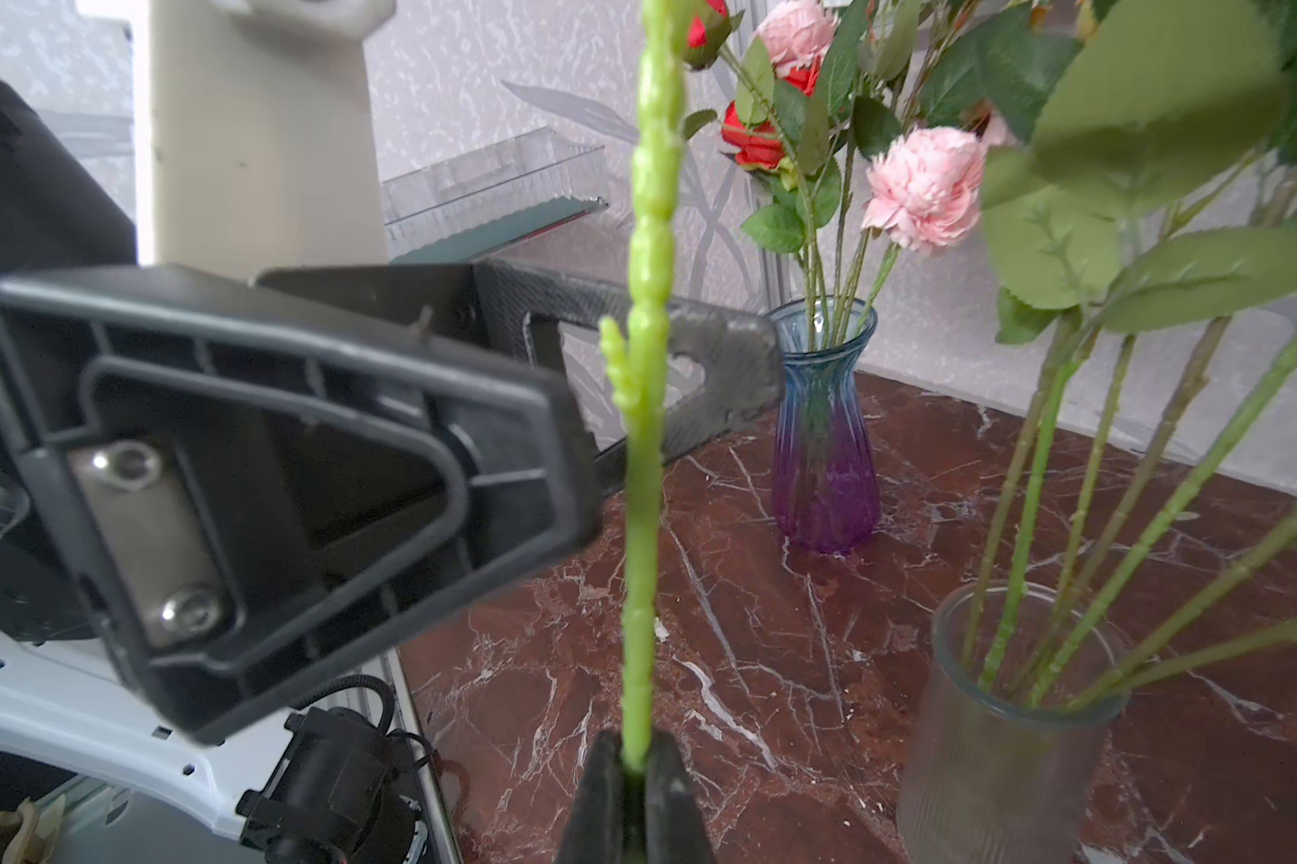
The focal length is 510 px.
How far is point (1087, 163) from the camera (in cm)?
14.1
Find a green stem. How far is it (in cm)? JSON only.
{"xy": [1064, 325], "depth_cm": 17.8}
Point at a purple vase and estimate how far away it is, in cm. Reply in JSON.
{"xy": [825, 489], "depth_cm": 48.5}
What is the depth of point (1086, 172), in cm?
14.4
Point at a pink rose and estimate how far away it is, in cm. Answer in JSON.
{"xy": [927, 176], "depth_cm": 30.6}
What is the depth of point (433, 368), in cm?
5.1
